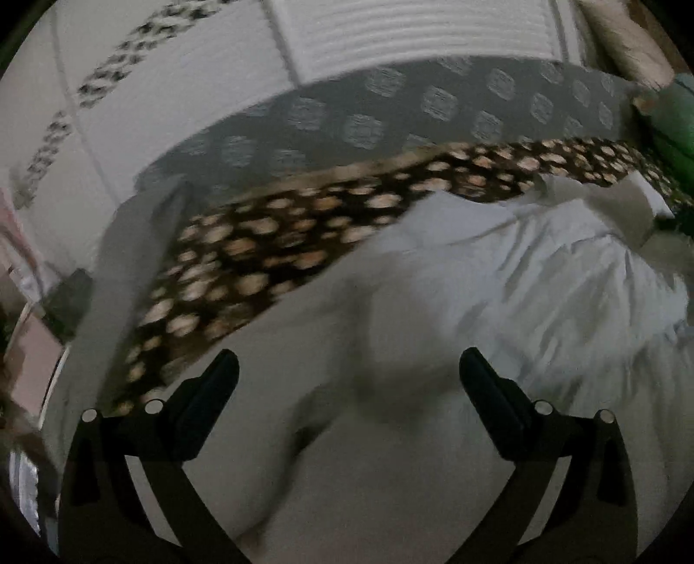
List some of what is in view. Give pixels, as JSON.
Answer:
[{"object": "large white garment", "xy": [498, 277]}]

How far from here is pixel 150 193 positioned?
1.490ft

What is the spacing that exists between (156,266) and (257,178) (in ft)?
0.975

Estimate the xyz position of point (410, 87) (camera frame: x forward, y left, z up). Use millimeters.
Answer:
(455, -136, 410)

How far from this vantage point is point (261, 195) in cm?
51.9

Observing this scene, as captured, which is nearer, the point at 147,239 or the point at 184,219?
the point at 147,239

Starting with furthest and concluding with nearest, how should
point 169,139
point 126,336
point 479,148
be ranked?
point 169,139
point 479,148
point 126,336

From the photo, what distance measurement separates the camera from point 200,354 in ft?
0.987

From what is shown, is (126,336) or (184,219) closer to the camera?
(126,336)

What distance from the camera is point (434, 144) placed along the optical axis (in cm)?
50.7

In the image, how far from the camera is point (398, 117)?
1.602 ft

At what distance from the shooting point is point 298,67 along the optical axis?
0.600 metres

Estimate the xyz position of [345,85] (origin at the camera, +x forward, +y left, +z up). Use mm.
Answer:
(463, 3, 414)

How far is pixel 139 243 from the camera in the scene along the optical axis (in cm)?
37.7

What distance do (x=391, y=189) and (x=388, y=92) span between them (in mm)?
242

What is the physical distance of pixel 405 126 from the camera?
1.627 ft

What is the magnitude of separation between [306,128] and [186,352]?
1.600 ft

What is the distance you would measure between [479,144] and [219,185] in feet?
1.980
